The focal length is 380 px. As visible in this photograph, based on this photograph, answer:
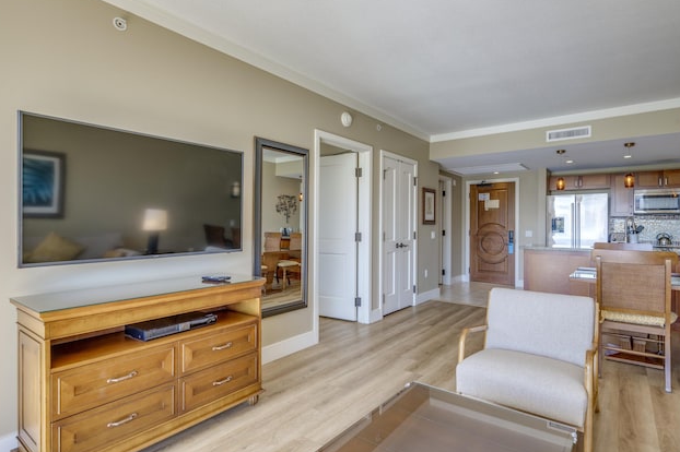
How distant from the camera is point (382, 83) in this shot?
3868 millimetres

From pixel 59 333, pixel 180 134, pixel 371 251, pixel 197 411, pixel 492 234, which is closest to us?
pixel 59 333

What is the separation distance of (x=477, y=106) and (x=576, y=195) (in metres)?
3.70

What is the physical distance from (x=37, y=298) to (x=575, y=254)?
213 inches

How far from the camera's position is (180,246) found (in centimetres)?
252

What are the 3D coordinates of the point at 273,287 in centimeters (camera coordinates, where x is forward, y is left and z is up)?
(344, 60, -56)

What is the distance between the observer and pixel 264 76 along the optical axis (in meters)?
3.32

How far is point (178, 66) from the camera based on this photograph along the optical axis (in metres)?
2.68

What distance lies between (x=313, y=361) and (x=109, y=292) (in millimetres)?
1883

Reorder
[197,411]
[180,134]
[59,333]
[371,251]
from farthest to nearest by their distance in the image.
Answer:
[371,251] → [180,134] → [197,411] → [59,333]

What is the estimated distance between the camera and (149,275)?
8.14 feet

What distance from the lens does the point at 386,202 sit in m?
5.03

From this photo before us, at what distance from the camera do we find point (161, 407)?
81.2 inches

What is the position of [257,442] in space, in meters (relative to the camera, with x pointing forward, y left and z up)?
(2.15, 0.47, -1.23)

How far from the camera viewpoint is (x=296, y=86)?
3633mm

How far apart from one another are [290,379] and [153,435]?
1169 millimetres

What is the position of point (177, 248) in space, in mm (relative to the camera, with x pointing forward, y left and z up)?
(2497, 1065, -147)

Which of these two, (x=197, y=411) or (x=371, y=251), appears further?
(x=371, y=251)

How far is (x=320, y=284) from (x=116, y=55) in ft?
11.1

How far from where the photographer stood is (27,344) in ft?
5.93

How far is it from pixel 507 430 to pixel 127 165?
7.92 feet

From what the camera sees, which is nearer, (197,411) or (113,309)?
(113,309)

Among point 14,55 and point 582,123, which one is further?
point 582,123
